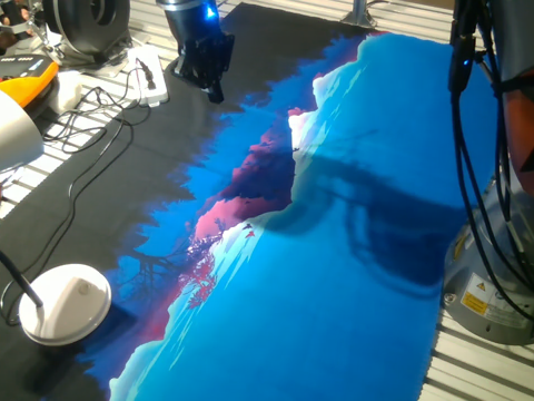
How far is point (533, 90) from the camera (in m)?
0.485
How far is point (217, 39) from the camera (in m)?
0.769
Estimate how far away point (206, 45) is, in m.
0.766
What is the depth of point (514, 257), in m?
0.663
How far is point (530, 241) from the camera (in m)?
0.652
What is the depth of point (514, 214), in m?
0.667
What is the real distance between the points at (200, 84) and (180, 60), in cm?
4.9
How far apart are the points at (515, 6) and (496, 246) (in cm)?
32.3
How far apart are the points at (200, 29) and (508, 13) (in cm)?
40.9
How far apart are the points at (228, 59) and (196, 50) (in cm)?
7.4
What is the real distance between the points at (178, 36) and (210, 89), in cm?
10.7
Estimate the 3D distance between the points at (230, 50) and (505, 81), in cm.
44.5
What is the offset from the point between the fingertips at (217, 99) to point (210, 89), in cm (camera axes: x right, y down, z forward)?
-0.7, -1.0, -3.1
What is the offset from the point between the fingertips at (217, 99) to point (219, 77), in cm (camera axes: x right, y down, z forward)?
0.8, -2.9, -3.2
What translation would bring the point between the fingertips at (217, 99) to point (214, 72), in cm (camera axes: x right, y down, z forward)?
-0.1, -3.6, -3.1
